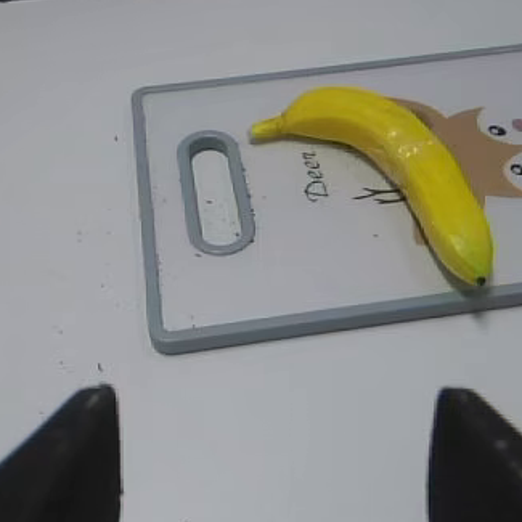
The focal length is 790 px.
1. What forward distance along the gripper's pointing direction separates the fingertips from the grey-rimmed white plastic cutting board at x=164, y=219? Measure in millimeters.
355
2. How much left-right adjustment before the fingers are lined up with the grey-rimmed white plastic cutting board? Measure in millimeters. Use signs: + is left.
+63
